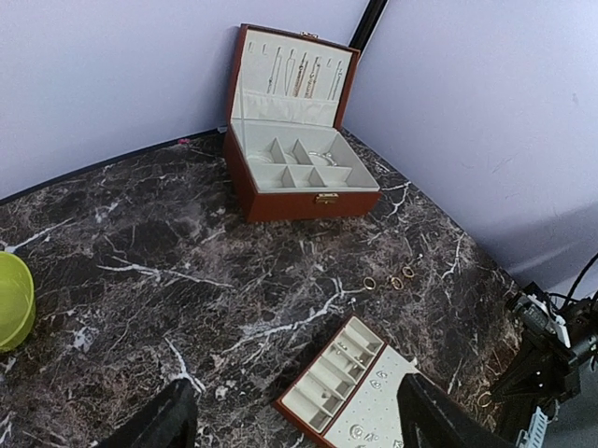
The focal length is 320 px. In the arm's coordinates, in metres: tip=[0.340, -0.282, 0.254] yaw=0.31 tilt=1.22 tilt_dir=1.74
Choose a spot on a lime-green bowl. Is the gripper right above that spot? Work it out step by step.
Lime-green bowl: pixel (17, 301)
Going straight down, the gripper lands at: (214, 446)
Offset right in the picture ≈ -0.243 m
Offset up in the picture ≈ 0.096 m
Picture right, in the arm's axes = (cos(yaw), sin(yaw)) = (cos(0.31), sin(0.31)) = (0.952, 0.305)
Picture up, in the arm's axes = (-sin(yaw), cos(yaw)) = (-0.305, 0.952)
Move = offset right * picture right + offset up * picture up = -0.243 * (0.952, 0.305) + 0.096 * (-0.305, 0.952) = (-0.261, 0.017) m
Target = tip + move = (0.340, -0.282) + (-0.261, 0.017) = (0.079, -0.265) m
Distance to move = sqrt((-0.261)^2 + 0.017^2) = 0.262 m
Lined up (within 0.02 m)? 0.262 >= 0.02, so no
